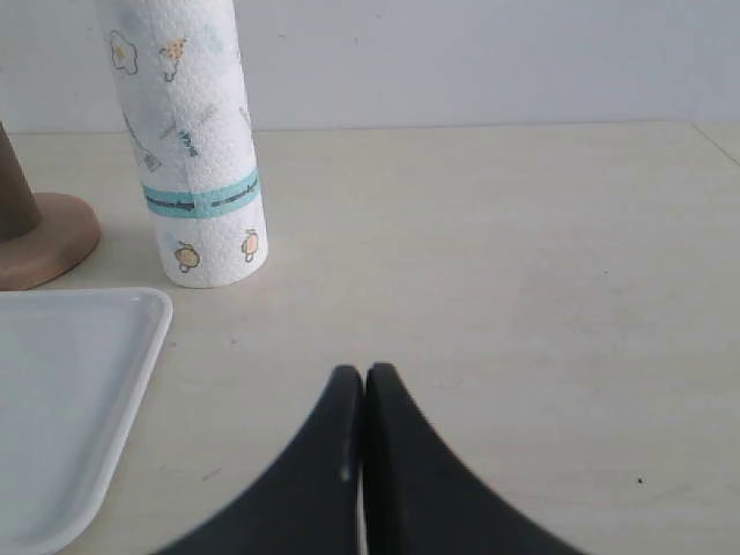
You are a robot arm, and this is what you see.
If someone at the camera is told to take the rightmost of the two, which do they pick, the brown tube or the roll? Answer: The roll.
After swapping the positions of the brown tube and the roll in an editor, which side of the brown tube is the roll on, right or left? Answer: Left.
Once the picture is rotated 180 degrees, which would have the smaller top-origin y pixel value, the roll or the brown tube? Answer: The brown tube.
